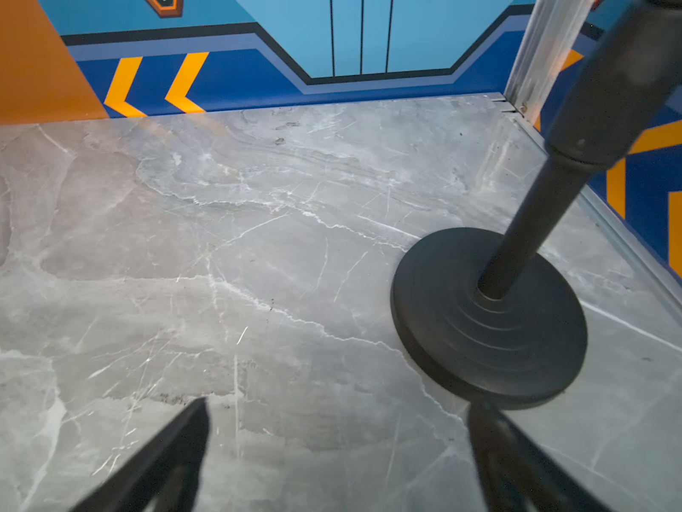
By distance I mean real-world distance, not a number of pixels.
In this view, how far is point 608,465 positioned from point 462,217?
0.544ft

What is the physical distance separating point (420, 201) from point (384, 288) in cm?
9.5

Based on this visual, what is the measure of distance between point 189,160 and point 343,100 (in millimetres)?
231

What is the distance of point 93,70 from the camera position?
1.185 ft

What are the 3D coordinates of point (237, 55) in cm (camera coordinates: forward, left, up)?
(36.3, 13.3, 24.1)

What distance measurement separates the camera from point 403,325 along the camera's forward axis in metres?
0.180

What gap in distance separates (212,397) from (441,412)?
0.427ft

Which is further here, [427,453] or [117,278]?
[117,278]

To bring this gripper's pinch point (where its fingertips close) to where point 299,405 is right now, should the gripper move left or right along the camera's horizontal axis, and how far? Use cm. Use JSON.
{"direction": "left", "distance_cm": 2.3}

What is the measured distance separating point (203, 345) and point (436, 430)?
0.146m

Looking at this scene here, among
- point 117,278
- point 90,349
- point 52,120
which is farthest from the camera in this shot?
point 52,120

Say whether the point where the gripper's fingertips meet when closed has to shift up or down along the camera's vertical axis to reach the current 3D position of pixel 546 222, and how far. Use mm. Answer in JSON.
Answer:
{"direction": "up", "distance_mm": 62}

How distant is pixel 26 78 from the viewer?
36.0cm

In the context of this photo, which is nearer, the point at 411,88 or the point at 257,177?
the point at 257,177

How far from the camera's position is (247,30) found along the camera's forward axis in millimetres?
345

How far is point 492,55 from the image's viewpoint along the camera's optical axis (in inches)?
15.22

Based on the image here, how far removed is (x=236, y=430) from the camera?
0.157 m

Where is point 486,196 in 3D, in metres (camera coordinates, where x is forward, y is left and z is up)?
(0.261, -0.132, 0.050)

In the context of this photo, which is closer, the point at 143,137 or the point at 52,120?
the point at 143,137

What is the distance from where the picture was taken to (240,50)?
0.359 metres

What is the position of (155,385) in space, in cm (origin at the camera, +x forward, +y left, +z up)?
(17.2, 11.1, -7.2)

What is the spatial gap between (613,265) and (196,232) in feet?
1.087

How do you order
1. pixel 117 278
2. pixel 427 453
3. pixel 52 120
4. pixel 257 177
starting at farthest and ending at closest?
pixel 52 120
pixel 257 177
pixel 117 278
pixel 427 453

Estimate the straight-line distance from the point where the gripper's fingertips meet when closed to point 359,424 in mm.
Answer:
73

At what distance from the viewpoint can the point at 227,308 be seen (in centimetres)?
19.9

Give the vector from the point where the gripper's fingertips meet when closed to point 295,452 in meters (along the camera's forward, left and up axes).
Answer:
(0.055, 0.024, -0.046)

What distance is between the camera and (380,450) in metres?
0.151
